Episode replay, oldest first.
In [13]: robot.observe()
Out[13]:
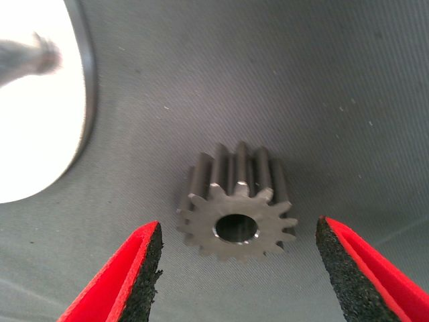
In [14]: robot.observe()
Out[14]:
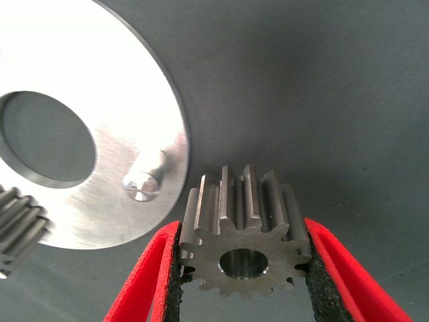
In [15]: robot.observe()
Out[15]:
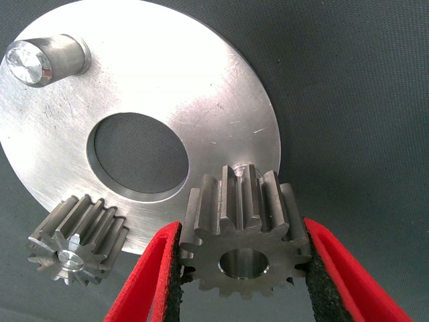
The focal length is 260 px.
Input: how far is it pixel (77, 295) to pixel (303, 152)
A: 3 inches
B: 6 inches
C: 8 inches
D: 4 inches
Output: C
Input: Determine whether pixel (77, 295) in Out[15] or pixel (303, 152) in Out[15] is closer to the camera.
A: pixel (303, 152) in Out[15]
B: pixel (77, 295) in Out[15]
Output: A
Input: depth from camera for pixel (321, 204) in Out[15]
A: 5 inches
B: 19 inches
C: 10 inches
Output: A
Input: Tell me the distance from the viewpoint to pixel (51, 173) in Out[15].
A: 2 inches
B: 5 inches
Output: B
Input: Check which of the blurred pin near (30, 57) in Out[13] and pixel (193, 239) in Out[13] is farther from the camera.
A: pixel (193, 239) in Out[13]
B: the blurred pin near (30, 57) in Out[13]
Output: A
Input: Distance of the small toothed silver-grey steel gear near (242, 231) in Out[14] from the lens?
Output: 3 inches
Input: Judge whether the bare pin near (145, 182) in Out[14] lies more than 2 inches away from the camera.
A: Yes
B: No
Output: A
